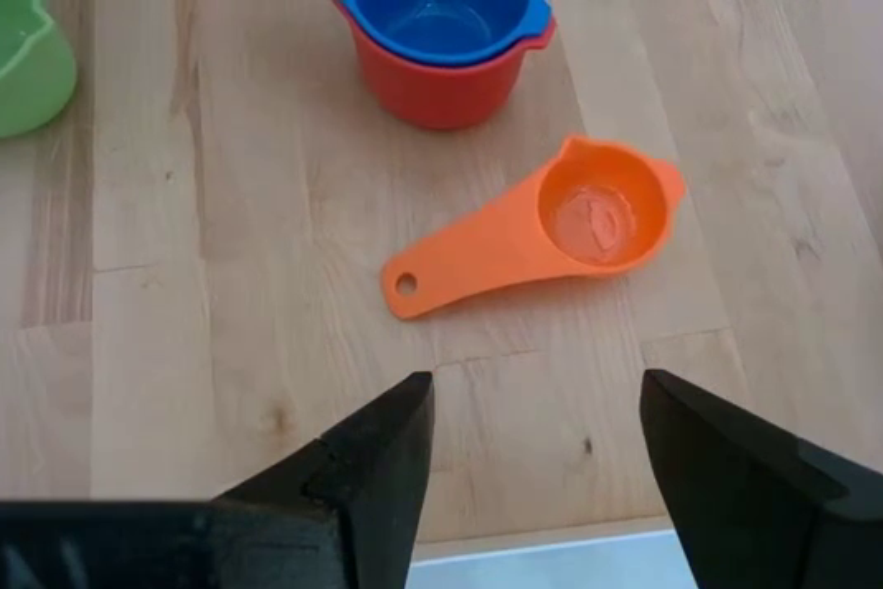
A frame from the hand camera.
Q: Seen from the reverse side of a transparent slide of this photo, which side of the orange cup near (578, 223) is the red cup near (439, 98) on: left or right?
A: right
Q: In 'from the camera, the orange cup near (578, 223) is on the ___ of the red cup near (439, 98)', which option is correct, left or right?
A: right
Q: Cropping in from just one edge, from which edge, top or bottom, would the orange cup near (578, 223) survive longer than the green cup near (7, 108)?
A: top
Q: In an upside-down mirrored copy of this picture, flipped only top to bottom, which half holds the green cup near (7, 108): left or right?
A: left
